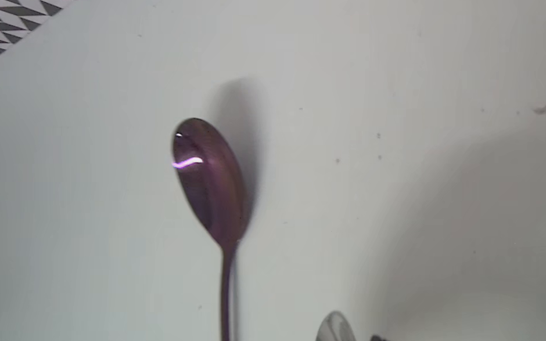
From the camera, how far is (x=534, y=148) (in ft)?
0.32

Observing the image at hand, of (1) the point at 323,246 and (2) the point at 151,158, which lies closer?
(1) the point at 323,246

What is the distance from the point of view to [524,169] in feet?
0.32

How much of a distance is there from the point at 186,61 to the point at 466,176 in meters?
0.17

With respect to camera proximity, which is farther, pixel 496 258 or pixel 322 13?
pixel 322 13

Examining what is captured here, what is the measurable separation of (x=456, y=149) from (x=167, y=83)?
17.4cm

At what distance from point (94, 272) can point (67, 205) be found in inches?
2.57

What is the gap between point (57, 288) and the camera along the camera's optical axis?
0.30 metres

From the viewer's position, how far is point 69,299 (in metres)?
0.28

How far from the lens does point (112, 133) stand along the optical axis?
274mm

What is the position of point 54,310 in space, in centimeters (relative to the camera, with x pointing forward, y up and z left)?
(30.1, -8.7, 14.5)

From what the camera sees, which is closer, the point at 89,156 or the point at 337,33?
the point at 337,33

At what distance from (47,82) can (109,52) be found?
0.347 ft

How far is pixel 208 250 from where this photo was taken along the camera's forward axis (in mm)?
188

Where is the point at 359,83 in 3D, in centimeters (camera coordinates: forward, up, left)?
(13.8, 3.0, -3.3)

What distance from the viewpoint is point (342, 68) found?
144 millimetres

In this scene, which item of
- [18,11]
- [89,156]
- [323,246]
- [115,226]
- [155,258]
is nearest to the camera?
[323,246]

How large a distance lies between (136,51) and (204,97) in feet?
0.30

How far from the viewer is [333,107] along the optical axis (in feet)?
0.48

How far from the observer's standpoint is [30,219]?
0.35 meters

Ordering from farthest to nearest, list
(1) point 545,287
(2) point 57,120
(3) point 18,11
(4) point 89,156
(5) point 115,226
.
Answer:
(3) point 18,11, (2) point 57,120, (4) point 89,156, (5) point 115,226, (1) point 545,287

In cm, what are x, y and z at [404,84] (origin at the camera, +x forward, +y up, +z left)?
(12.6, 2.7, -4.6)

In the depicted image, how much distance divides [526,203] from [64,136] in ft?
1.06
